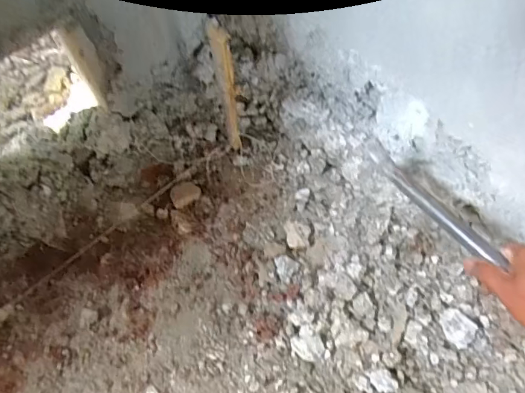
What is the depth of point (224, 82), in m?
0.663
